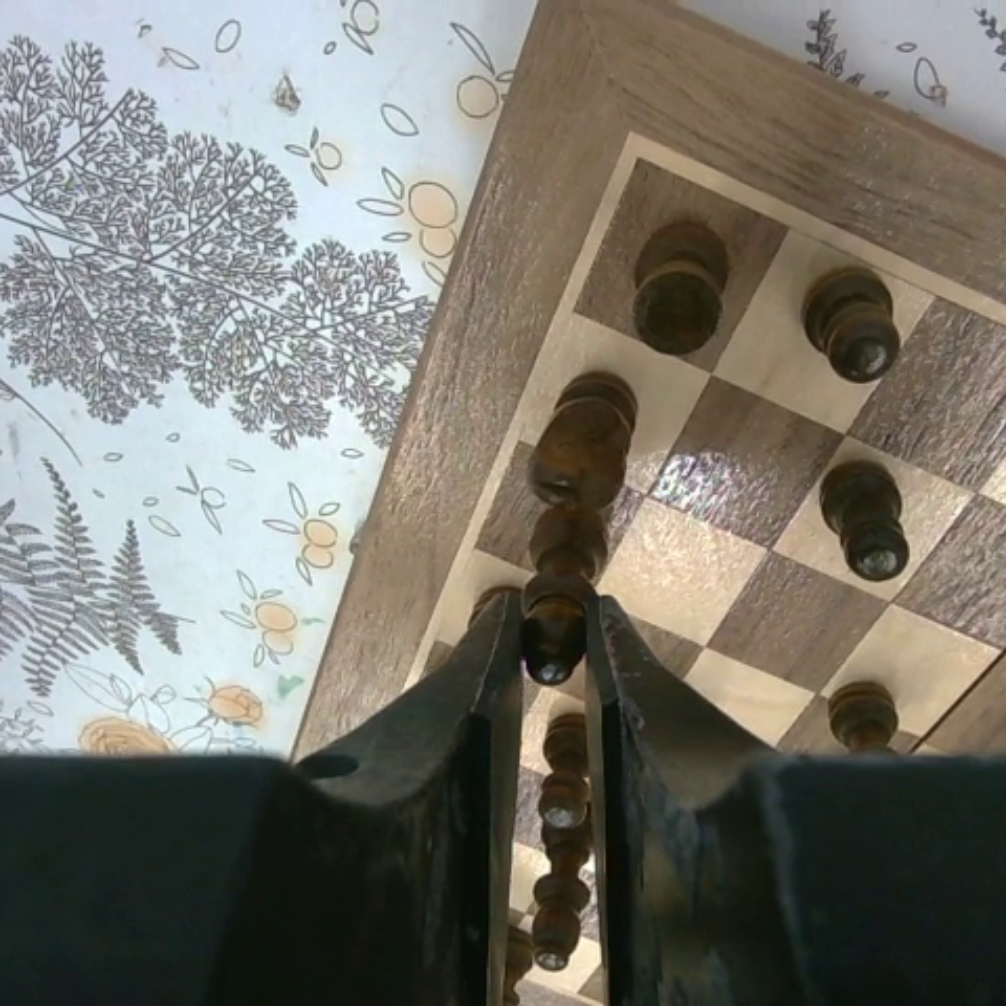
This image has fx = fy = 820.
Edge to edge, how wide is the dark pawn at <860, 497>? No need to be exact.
13 millimeters
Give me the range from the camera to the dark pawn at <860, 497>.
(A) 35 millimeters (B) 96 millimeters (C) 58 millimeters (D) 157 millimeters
D
